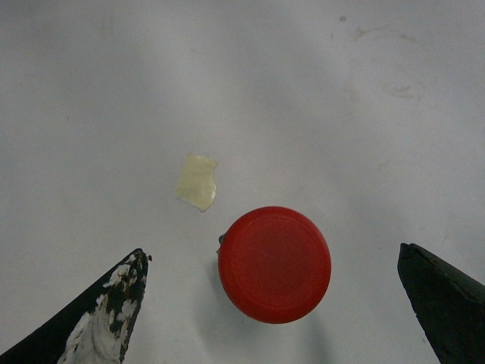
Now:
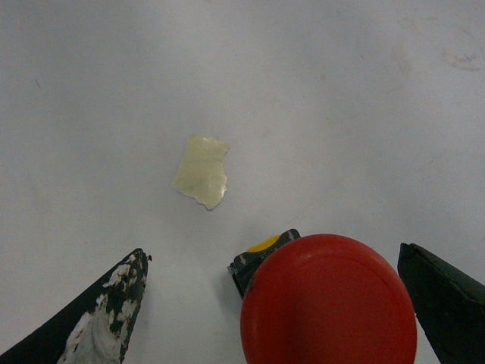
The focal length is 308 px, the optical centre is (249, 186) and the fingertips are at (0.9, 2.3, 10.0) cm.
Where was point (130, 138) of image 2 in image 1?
[140, 158]
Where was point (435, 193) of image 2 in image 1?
[381, 194]
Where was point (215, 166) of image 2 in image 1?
[206, 177]
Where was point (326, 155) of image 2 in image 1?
[294, 166]
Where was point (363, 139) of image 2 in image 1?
[323, 154]
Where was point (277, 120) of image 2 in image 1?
[255, 141]
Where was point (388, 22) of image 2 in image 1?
[340, 63]
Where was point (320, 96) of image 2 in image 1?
[288, 122]
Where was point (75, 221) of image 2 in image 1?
[97, 223]
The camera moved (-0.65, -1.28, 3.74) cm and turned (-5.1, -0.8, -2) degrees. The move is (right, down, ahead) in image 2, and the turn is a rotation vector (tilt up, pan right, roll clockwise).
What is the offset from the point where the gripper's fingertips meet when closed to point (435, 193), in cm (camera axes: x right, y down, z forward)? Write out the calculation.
Match in image 1: (381, 194)
Lens distortion: small
With the camera's turn undone = (381, 194) rotated by (5.1, 0.8, 2) degrees = (386, 171)
Parallax in x = 386 − 435 = -49 px
Pixels from centre = 386 − 249 = 137 px
Depth = (focal length × move right − pixels from centre × move ahead) / parallax = (308 × (-0.65) − 137 × 3.74) / (-49) = (-200.2 − 512.38) / (-49) = -712.58 / (-49) = 14.5 cm
Right of the camera = (x − centre x) × depth / focal length = (435 − 249) × 14.5 / 308 = 8.8 cm
Down from the camera = (y − centre y) × depth / focal length = (193 − 186) × 14.5 / 308 = 0.3 cm
From the fingertips = (right, down, depth) − fingertips = (8.8, 0.3, 14.5) − (0.9, 2.3, 10.0) = (7.9, -2.0, 4.5) cm
Would closing now pinch that exact spot? no
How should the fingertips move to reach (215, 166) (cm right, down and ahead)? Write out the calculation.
Match in image 1: (206, 177)
Lens distortion: small
With the camera's turn undone = (206, 177) rotated by (5.1, 0.8, 2) degrees = (211, 148)
Parallax in y = 148 − 166 = -18 px
Pixels from centre = 148 − 186 = -38 px
Depth = (focal length × move down − pixels from centre × move ahead) / parallax = (308 × (-1.28) − (-38) × 3.74) / (-18) = (-394.24 − (-142.12)) / (-18) = -252.12 / (-18) = 14.0 cm
Right of the camera = (x − centre x) × depth / focal length = (215 − 249) × 14.0 / 308 = -1.5 cm
Down from the camera = (y − centre y) × depth / focal length = (166 − 186) × 14.0 / 308 = -0.9 cm
From the fingertips = (right, down, depth) − fingertips = (-1.5, -0.9, 14.0) − (0.9, 2.3, 10.0) = (-2.4, -3.2, 4.0) cm
Would closing now pinch that exact spot? no
